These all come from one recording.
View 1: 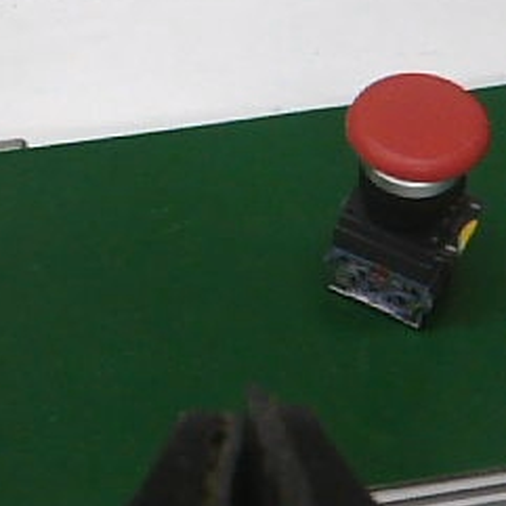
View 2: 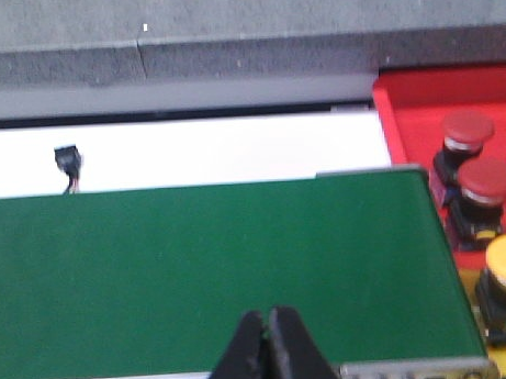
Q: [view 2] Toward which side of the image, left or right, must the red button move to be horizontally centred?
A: left
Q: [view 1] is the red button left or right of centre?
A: right
